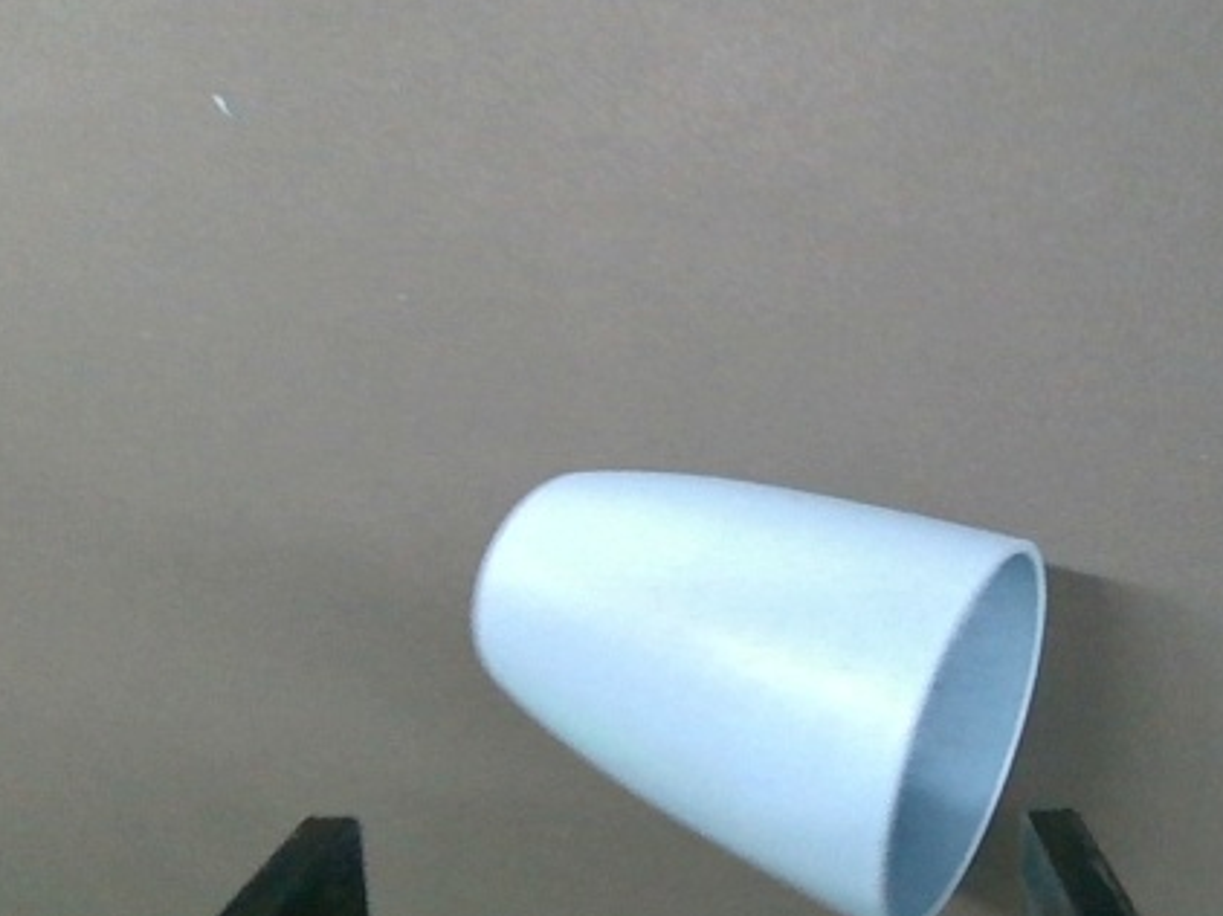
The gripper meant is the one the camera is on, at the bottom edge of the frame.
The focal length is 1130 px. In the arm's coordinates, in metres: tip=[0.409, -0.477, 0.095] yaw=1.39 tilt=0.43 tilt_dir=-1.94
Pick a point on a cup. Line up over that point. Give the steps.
Cup: pixel (760, 694)
Going straight down, the gripper lands at: (775, 827)
Offset right in the image ≈ -0.002 m
Offset up in the image ≈ 0.022 m
Image right, in the arm's axes = (cos(yaw), sin(yaw)) = (cos(1.39), sin(1.39)) = (0.180, 0.984)
Image up, in the arm's axes = (-sin(yaw), cos(yaw)) = (-0.984, 0.180)
Move = offset right × image right + offset up × image up = -0.002 × (0.180, 0.984) + 0.022 × (-0.984, 0.180) = (-0.022, 0.002) m
Target = tip + move = (0.409, -0.477) + (-0.022, 0.002) = (0.387, -0.475) m
Length of the move = √((-0.022)² + 0.002²) = 0.022 m
Lined up before moving (within 0.02 m)? 0.022 ≥ 0.02, so no
